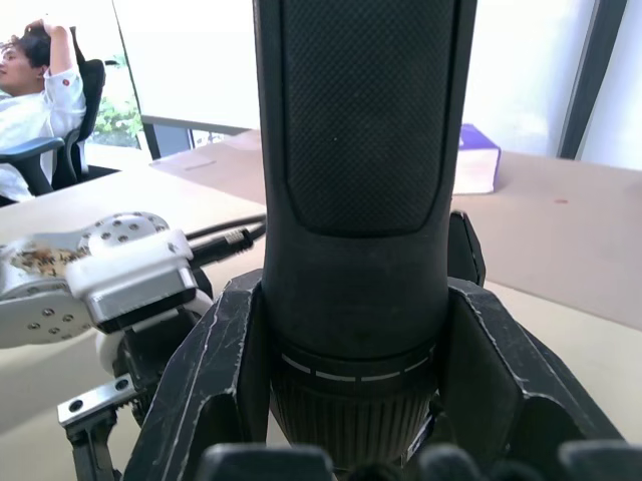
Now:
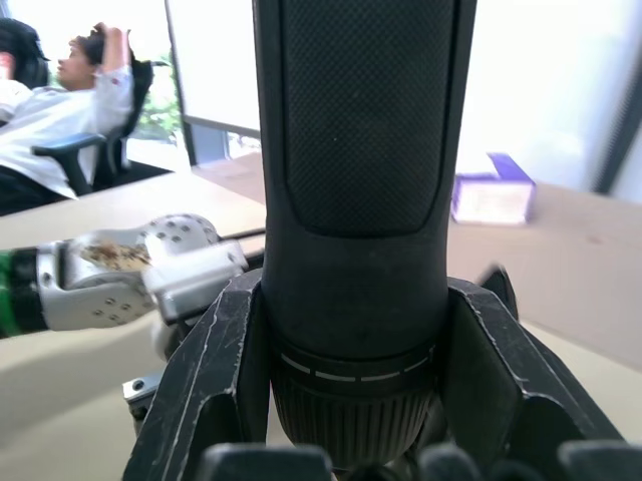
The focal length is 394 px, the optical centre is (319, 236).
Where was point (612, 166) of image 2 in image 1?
[576, 130]
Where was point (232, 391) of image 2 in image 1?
on the gripper
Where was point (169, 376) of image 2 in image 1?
on the gripper
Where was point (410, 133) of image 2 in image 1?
on the gripper
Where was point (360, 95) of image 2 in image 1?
on the gripper
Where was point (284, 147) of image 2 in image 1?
on the gripper
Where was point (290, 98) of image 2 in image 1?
on the gripper
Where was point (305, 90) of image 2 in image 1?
on the gripper
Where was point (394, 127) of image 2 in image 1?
on the gripper
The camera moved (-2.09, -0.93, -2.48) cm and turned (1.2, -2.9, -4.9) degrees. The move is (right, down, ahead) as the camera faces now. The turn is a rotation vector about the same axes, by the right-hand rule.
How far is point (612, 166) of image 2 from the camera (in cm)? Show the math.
Match in image 1: (576, 130)
Lens distortion: too large to triangulate
Depth ≈ 75.8 cm
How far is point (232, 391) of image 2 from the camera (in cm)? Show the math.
Match in image 1: it moves with the camera, so can't triangulate
Depth ≈ 5.7 cm
